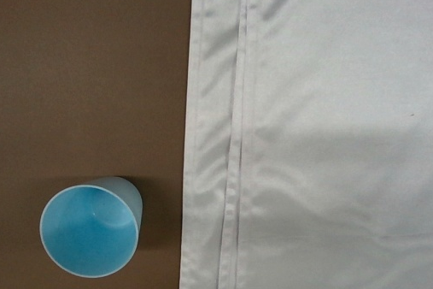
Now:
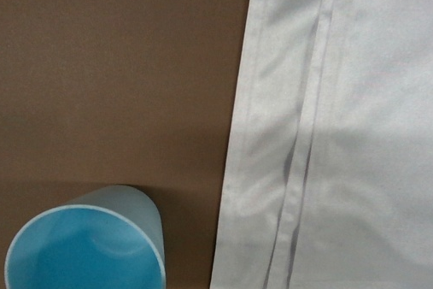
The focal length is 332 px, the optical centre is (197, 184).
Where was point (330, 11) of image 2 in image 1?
[244, 48]
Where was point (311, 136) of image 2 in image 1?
[241, 133]
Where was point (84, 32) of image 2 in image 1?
[80, 74]
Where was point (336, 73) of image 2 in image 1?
[254, 89]
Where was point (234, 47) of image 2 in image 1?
[182, 76]
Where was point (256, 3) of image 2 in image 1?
[194, 47]
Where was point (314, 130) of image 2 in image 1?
[242, 129]
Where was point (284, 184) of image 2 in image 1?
[226, 168]
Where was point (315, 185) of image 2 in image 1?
[247, 167]
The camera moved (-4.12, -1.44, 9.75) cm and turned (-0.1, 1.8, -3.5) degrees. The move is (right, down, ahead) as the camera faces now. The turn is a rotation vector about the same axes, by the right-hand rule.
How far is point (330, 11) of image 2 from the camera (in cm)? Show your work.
In image 1: (244, 48)
Lens distortion: small
Corrected for the turn = (244, 48) rotated by (0.1, -1.8, 3.5) degrees = (242, 51)
Parallax in x = 242 - 330 = -88 px
Pixels from centre = 242 - 197 = 45 px
Depth = (focal length × move right - pixels from centre × move ahead) / parallax = (332 × (-4.12) - 45 × 9.75) / (-88) = (-1367.84 - 438.75) / (-88) = -1806.59 / (-88) = 20.5 cm
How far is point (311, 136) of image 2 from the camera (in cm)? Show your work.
In image 1: (241, 133)
Lens distortion: small
Corrected for the turn = (241, 133) rotated by (0.1, -1.8, 3.5) degrees = (233, 135)
Parallax in x = 233 - 311 = -78 px
Pixels from centre = 233 - 197 = 36 px
Depth = (focal length × move right - pixels from centre × move ahead) / parallax = (332 × (-4.12) - 36 × 9.75) / (-78) = (-1367.84 - 351) / (-78) = -1718.84 / (-78) = 22.0 cm
